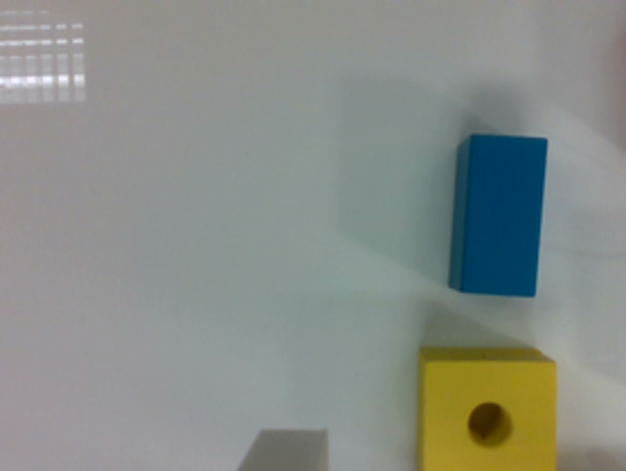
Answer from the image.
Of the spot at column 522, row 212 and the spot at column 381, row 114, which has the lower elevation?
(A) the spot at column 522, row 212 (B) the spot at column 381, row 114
(B)
